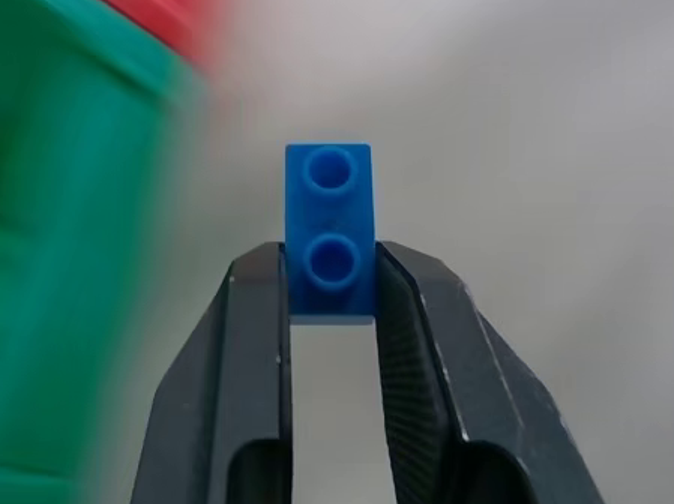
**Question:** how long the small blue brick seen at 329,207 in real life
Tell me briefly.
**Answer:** Physically, the small blue brick seen at 329,207 is about 3 cm in length.

